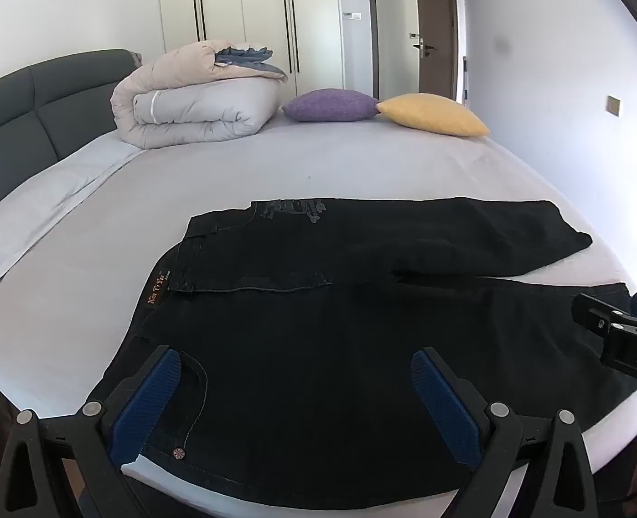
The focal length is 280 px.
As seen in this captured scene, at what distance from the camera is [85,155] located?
3.347 feet

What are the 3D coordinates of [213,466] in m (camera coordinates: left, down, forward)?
(0.094, 0.193, 0.193)

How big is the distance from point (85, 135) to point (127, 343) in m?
1.722

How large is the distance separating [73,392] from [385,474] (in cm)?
41.2

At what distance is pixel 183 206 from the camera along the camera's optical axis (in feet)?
2.122

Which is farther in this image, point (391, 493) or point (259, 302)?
point (259, 302)

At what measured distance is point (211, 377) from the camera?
0.274m

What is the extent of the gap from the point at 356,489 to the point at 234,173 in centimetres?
81.9

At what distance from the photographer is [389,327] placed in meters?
0.341

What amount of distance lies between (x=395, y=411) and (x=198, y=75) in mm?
1309

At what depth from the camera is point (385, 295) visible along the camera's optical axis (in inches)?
14.69

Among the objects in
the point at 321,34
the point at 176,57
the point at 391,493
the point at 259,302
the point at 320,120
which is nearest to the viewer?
the point at 391,493

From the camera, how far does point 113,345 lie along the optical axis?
12.52 inches

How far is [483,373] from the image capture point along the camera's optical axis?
0.276 meters

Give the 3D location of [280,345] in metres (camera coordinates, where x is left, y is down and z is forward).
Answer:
(0.044, 0.101, 0.317)

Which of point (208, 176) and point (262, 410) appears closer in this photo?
point (262, 410)

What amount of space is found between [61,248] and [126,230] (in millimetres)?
237

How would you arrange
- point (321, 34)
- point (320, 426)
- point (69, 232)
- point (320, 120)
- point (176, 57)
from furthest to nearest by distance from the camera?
1. point (321, 34)
2. point (320, 120)
3. point (176, 57)
4. point (69, 232)
5. point (320, 426)

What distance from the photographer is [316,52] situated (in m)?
2.324

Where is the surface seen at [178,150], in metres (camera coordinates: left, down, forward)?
(0.619, -0.499, 1.083)

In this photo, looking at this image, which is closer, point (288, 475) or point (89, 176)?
point (288, 475)

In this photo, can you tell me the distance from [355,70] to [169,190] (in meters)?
3.074

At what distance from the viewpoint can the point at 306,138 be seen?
3.454 ft
